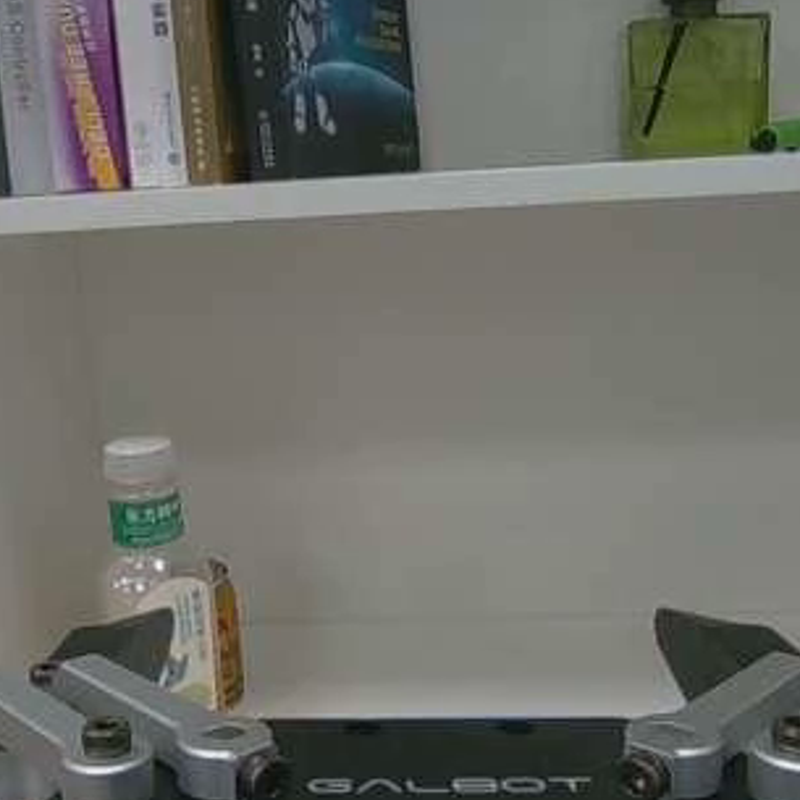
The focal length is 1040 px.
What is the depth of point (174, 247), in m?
0.63
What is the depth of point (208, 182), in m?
0.53
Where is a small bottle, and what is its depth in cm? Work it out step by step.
Location: (706, 108)
Edge pixels: (628, 65), (767, 65)
Span in the image = 767 - 628 = 139 px
True span ~ 8.4 cm
Distance from the camera = focal length * true span / span in the image = 1040 * 8.4 / 139 = 62.8 cm
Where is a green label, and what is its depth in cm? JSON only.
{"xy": [129, 515], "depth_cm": 50.5}
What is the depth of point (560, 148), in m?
0.66
